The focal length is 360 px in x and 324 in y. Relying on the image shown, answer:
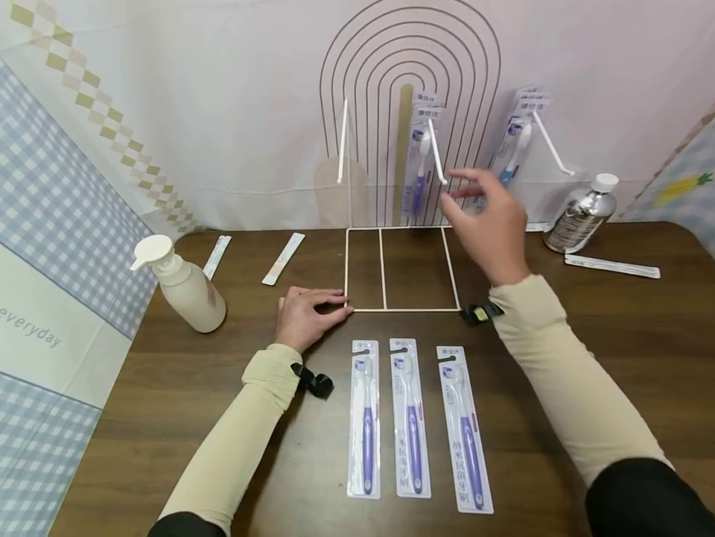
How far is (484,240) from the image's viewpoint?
0.413m

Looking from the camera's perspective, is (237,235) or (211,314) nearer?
(211,314)

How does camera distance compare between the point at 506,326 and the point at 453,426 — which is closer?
the point at 506,326

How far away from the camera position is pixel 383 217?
71.0 cm

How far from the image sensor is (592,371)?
0.358 m

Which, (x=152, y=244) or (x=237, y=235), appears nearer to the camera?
(x=152, y=244)

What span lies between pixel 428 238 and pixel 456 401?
0.341 m

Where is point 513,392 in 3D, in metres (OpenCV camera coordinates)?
(0.218, 0.193, 0.513)

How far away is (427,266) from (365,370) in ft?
0.817

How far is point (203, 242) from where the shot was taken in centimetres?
72.3

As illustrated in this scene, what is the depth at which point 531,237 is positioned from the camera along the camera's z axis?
685 millimetres

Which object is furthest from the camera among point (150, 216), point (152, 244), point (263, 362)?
point (150, 216)

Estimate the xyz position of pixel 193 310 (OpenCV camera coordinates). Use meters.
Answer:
(-0.252, 0.071, 0.532)

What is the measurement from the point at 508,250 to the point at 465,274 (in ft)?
0.808

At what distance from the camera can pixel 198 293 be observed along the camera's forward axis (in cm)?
51.8

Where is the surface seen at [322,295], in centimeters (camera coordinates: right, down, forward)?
(-5.8, 4.9, 58.1)

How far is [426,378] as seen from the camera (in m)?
0.532

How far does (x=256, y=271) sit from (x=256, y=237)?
3.92 inches

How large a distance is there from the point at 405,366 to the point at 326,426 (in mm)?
149

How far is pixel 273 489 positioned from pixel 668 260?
0.745 m

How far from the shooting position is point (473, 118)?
0.530 m

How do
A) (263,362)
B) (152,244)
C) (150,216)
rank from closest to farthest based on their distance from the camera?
(152,244), (263,362), (150,216)

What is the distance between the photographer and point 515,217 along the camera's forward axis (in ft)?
1.348
